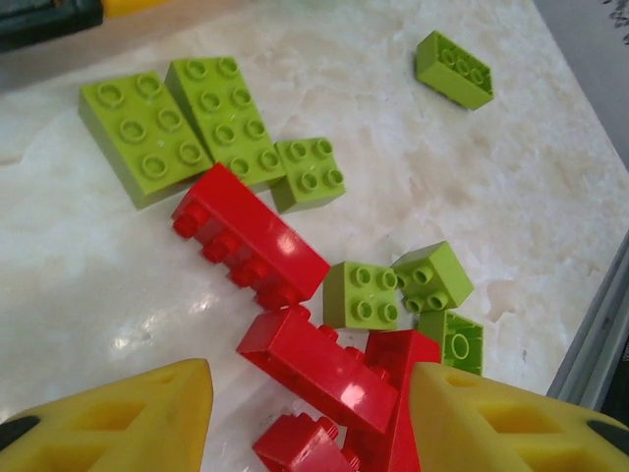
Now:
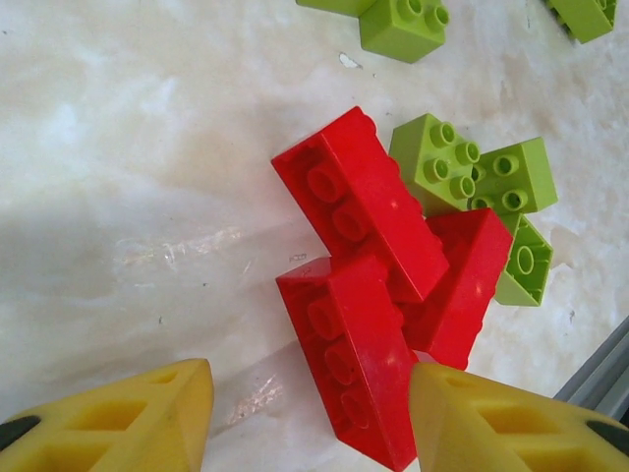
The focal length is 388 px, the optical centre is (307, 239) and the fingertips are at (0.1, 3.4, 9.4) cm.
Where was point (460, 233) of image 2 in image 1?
[395, 350]
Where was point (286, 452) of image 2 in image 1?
out of view
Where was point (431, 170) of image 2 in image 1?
[357, 314]
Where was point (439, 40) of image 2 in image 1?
[340, 192]
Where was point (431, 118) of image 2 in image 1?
[348, 264]
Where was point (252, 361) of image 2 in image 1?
out of view
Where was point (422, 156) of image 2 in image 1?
[347, 302]
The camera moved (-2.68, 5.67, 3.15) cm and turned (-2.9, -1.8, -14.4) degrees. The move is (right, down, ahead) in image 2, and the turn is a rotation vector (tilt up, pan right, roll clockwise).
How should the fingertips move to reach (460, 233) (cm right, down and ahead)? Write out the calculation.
Match in image 1: (395, 350)
Lens distortion: small
With the camera's turn undone = (395, 350) rotated by (2.9, 1.8, 14.4) degrees = (379, 350)
Shift in y = 350 − 233 = 117 px
Pixels from centre = 350 − 239 = 111 px
Depth = (focal length × move down − pixels from centre × move ahead) ÷ shift = (388 × 5.67 − 111 × 3.15) ÷ 117 = (2199.96 − 349.65) ÷ 117 = 1850.31 ÷ 117 = 15.8 cm
Right of the camera = (x − centre x) × depth ÷ focal length = (460 − 307) × 15.8 ÷ 388 = 6.2 cm
Down from the camera = (y − centre y) × depth ÷ focal length = (233 − 239) × 15.8 ÷ 388 = -0.2 cm
From the fingertips = (right, down, depth) − fingertips = (6.2, -0.2, 15.8) − (0.1, 3.4, 9.4) = (6.1, -3.6, 6.4) cm
Is that point where the fingertips would close? no
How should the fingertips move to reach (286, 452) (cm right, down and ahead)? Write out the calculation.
Match in image 1: out of view, so can't triangulate
Depth ≈ 12.8 cm
Right of the camera = (x − centre x) × depth ÷ focal length = (286 − 307) × 12.8 ÷ 388 = -0.7 cm
Down from the camera = (y − centre y) × depth ÷ focal length = (452 − 239) × 12.8 ÷ 388 = 7.0 cm
From the fingertips = (right, down, depth) − fingertips = (-0.7, 7.0, 12.8) − (0.1, 3.4, 9.4) = (-0.8, 3.6, 3.4) cm
Is that point where the fingertips would close? no
